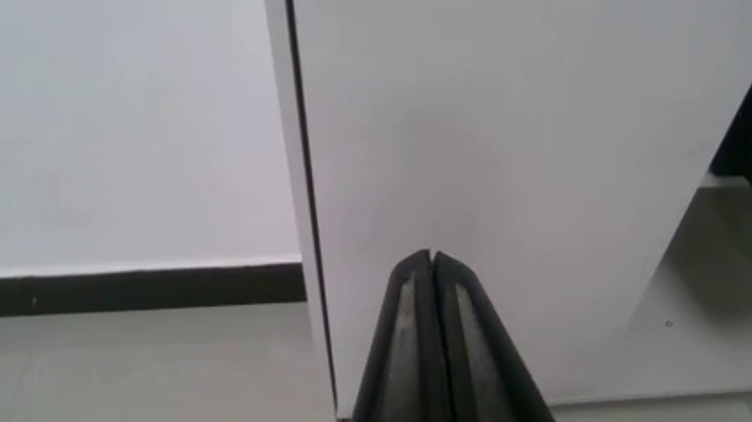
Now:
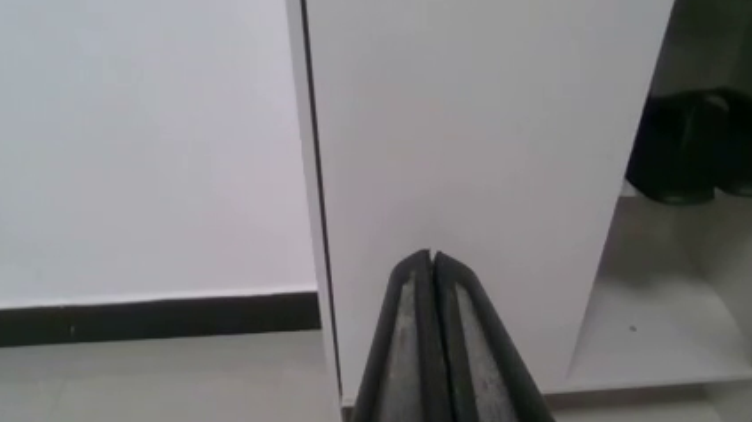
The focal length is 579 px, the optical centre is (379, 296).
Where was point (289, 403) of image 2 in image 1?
[278, 391]
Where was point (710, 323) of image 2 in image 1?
out of view
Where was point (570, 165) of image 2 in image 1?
[634, 164]
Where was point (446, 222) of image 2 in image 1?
[467, 230]
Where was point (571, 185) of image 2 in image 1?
[633, 187]
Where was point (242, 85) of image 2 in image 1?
[214, 24]
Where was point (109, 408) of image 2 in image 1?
[77, 394]
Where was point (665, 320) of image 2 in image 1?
[709, 317]
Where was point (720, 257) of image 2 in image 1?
out of view
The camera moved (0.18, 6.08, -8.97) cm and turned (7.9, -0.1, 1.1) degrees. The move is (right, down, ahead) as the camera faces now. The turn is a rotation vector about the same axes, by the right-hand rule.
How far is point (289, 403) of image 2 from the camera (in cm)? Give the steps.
Same point in image 1: (278, 391)
Lens distortion: small
Corrected for the turn = (278, 391) rotated by (-7.9, 0.1, -1.1) degrees = (278, 477)
Disparity in y = 477 − 403 = 74 px
Pixels from centre = 477 − 296 = 181 px
Depth = (focal length × move down − pixels from centre × move ahead) ÷ disparity = (579 × 6.08 − 181 × (-8.97)) ÷ 74 = (3520.32 − (-1623.57)) ÷ 74 = 5143.89 ÷ 74 = 69.5 cm
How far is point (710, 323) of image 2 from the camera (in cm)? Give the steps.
Same point in image 1: out of view, so can't triangulate
Depth by eye ≈ 59.9 cm
